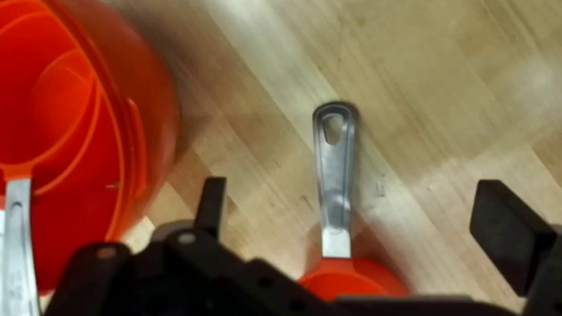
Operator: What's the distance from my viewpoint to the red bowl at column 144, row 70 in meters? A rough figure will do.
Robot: 0.18
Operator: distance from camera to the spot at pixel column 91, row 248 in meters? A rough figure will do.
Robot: 0.11
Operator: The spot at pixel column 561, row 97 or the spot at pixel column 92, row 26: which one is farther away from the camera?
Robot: spot at pixel column 561, row 97
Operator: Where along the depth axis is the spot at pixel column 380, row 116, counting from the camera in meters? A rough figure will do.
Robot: 0.21
